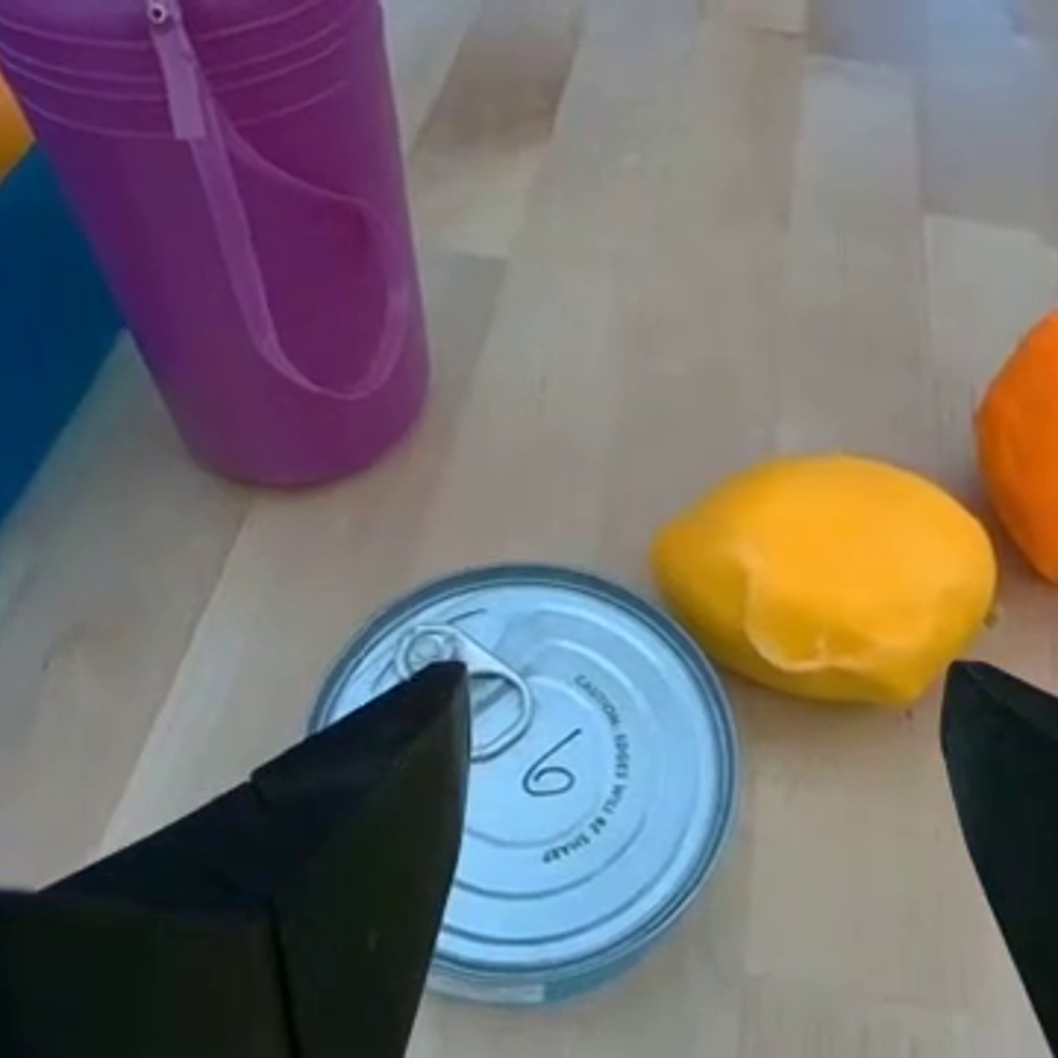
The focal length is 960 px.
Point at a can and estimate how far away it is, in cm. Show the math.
Pixel: (603, 730)
Endpoints: (457, 575), (633, 963)
Size in the image = √((633 − 457)² + (963 − 575)²) = 426 px
Real size ≈ 8.8 cm
Depth = focal length × real size ÷ size in the image = 960 × 8.8 ÷ 426 = 19.8 cm
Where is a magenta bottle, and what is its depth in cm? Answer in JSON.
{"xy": [210, 113], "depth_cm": 16.3}
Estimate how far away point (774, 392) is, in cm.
29.0
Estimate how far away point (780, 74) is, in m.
0.391
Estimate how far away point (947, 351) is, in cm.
30.6
